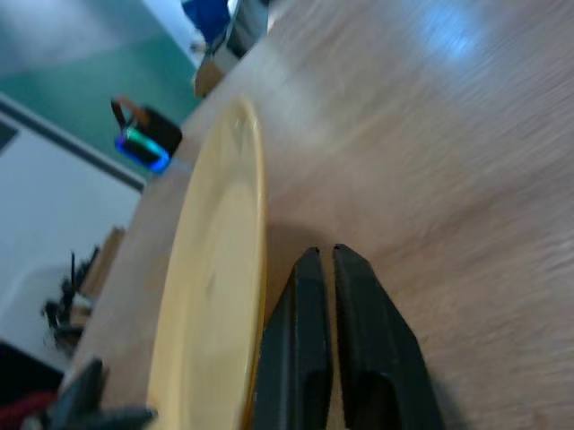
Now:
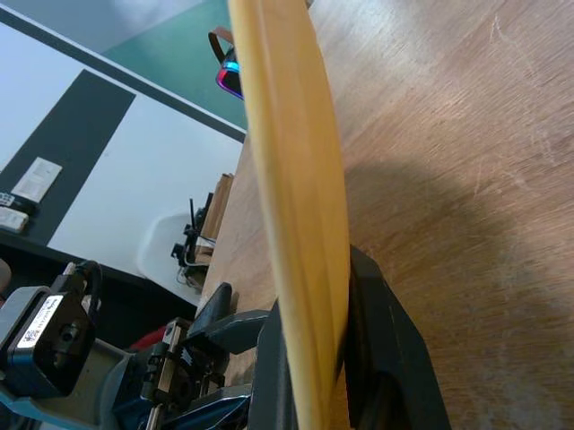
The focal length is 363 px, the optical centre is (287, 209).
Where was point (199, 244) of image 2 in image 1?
[77, 302]
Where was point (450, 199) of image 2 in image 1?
hidden
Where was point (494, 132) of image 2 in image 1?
hidden
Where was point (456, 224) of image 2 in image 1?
hidden
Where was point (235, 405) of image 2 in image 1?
out of view
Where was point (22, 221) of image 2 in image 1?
out of view
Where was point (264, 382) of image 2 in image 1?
on the gripper
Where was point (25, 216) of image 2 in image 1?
out of view
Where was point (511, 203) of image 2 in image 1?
hidden
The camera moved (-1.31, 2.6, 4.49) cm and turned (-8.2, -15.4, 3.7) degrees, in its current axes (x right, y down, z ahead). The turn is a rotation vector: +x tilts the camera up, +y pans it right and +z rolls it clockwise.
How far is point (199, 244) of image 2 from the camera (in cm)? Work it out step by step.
In image 1: (77, 302)
Lens distortion: small
With the camera's turn undone = (77, 302) rotated by (8.2, 15.4, -3.7) degrees = (200, 250)
Shift in y = 250 - 244 = 6 px, too small to triangulate
Depth by eye ≈ 101.0 cm
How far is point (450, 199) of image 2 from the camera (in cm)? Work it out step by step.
In image 1: hidden, so can't triangulate
Depth by eye ≈ 15.3 cm
